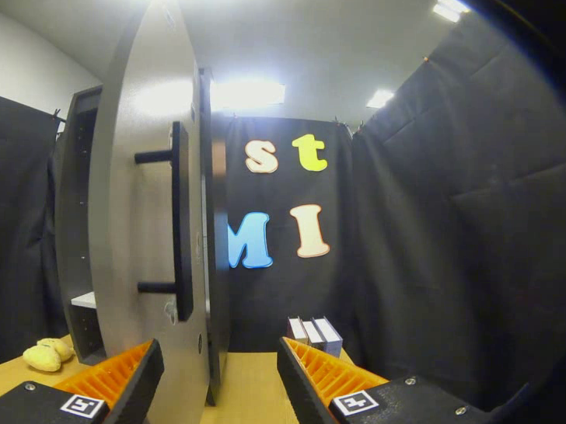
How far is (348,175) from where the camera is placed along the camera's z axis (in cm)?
128.3

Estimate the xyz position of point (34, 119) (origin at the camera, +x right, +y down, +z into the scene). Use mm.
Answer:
(-1193, -619, 742)

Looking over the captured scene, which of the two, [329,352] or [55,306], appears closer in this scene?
[329,352]

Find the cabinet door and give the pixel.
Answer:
(139, 257)

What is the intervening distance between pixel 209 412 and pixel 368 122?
1442 mm

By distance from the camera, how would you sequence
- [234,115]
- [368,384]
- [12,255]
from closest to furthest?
[368,384], [12,255], [234,115]

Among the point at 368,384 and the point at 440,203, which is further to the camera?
the point at 440,203

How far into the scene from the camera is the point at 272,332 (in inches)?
39.07

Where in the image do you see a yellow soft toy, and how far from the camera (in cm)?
(48, 355), 36.1 cm

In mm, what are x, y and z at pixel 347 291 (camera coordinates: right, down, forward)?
(305, 398, 1081)

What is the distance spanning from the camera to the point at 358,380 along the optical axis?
8.7cm

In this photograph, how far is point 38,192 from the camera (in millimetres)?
786

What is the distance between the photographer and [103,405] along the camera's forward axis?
46mm

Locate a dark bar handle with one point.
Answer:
(181,218)

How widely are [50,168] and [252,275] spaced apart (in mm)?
1193

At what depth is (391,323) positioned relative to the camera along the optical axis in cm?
81.8

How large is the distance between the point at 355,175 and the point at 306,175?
260 mm

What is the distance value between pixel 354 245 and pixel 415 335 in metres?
0.56

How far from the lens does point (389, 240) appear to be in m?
0.96

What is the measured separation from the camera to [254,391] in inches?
19.20
